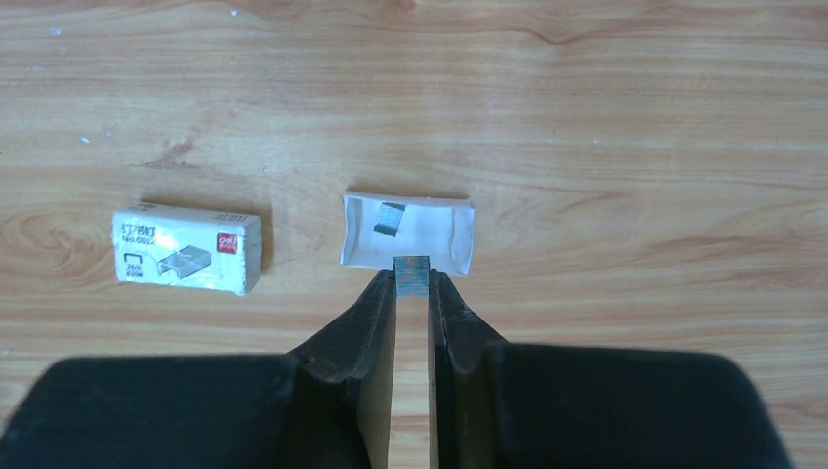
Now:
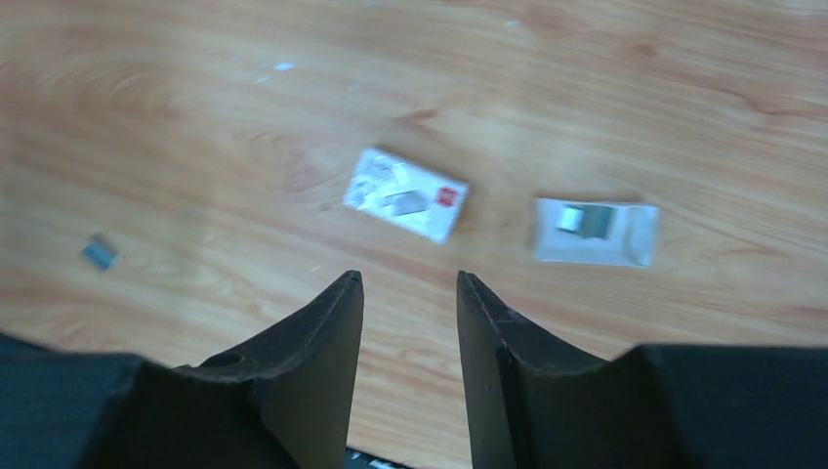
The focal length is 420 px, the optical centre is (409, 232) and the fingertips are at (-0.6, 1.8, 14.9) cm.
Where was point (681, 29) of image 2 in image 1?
out of view
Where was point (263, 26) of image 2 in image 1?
out of view
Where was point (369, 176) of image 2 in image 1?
[134, 242]
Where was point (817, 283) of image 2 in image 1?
[669, 214]
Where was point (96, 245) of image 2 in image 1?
out of view
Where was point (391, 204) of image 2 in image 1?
[170, 268]
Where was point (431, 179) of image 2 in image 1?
[202, 227]
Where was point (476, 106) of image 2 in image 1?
[234, 122]
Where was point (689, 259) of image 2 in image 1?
[530, 226]
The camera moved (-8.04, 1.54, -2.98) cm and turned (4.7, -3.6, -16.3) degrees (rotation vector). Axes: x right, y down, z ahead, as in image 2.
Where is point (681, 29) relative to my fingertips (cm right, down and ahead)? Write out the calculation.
In image 1: out of view, so can't triangulate
Depth ~ 18.8 cm
Right of the camera ~ 12.3 cm
Down from the camera ~ -9.2 cm
From the fingertips = (right, down, depth) - fingertips = (12.3, -9.2, 18.8) - (-0.6, 1.8, 14.9) = (12.9, -11.0, 3.9) cm
Is that point where the fingertips would close? no
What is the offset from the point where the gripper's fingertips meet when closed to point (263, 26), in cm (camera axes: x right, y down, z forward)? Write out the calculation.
In image 1: out of view, so can't triangulate
Depth ~ 21.2 cm
Right of the camera ~ -7.5 cm
Down from the camera ~ -10.5 cm
From the fingertips = (right, down, depth) - fingertips = (-7.5, -10.5, 21.2) - (-0.6, 1.8, 14.9) = (-6.9, -12.3, 6.3) cm
Is that point where the fingertips would close? no
